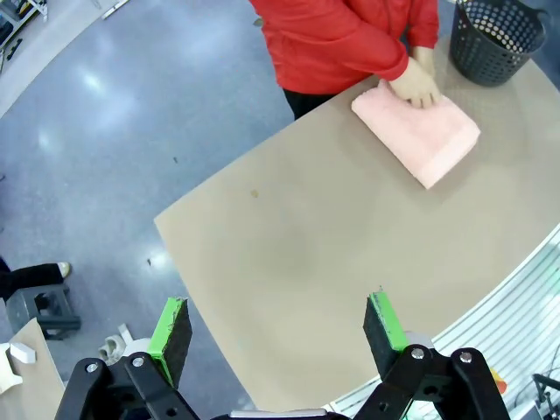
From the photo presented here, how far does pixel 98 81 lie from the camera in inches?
83.89

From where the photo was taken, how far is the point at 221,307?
0.70 meters

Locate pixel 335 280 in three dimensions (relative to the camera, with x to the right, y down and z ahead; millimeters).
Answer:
(122, 141, 670)

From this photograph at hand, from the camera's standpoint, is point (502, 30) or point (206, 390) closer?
point (502, 30)

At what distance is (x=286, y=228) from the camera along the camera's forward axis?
2.331 feet

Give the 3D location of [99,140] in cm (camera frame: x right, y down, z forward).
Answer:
(-129.8, -53.8, 199.7)

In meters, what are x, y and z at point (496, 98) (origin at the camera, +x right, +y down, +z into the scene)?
(0.587, -0.315, 0.675)

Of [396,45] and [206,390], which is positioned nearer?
[396,45]

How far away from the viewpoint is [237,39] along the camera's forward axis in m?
1.94

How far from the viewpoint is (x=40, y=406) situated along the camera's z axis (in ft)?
2.91

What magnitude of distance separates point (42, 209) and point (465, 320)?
270.8cm

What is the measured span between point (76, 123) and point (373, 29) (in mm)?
2406

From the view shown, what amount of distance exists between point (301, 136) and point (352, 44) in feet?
0.91

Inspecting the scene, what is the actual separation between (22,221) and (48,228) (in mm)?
415

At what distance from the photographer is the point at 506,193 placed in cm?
62.9

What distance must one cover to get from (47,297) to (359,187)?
2214mm

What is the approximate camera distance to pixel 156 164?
1852 mm

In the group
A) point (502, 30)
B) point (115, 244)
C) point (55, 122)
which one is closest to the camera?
point (502, 30)

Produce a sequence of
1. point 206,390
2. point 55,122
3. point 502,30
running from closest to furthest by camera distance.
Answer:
point 502,30
point 206,390
point 55,122

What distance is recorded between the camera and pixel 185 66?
1971 mm

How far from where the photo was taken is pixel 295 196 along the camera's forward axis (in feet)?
2.37

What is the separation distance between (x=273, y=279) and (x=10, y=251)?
2.65 m

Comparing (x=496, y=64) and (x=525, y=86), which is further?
(x=525, y=86)
